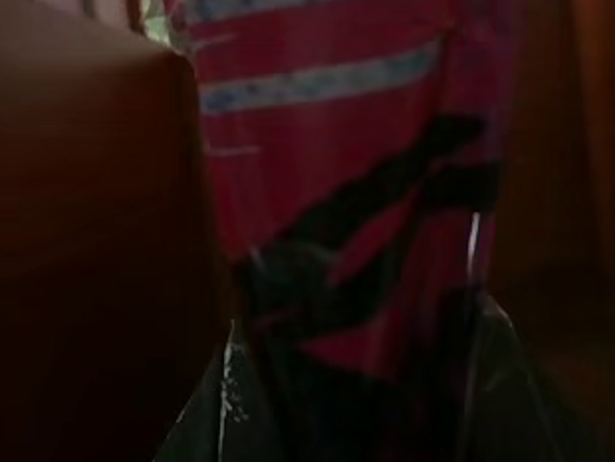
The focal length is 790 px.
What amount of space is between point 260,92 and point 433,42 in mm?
14

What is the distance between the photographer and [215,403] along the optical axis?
73mm

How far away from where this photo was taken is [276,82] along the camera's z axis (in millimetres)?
62

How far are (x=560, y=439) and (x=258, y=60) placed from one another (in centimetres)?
4.2

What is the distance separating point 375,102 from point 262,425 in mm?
30

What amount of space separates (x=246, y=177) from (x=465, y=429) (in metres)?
0.028

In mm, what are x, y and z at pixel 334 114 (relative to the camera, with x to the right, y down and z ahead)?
(2, -9, 61)

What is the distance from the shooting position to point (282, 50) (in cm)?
6.1

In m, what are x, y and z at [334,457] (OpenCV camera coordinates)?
(0.002, 0.018, 0.062)

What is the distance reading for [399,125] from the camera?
0.062m

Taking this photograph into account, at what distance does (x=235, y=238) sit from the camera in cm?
6.4

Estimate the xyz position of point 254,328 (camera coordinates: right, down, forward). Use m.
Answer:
(-0.004, 0.008, 0.064)

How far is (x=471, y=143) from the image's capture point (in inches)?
2.51

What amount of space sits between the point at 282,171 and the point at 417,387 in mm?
21

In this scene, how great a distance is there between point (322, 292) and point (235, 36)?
21mm

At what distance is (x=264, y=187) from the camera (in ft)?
0.207

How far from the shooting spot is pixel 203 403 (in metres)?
0.074

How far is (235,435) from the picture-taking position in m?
0.069
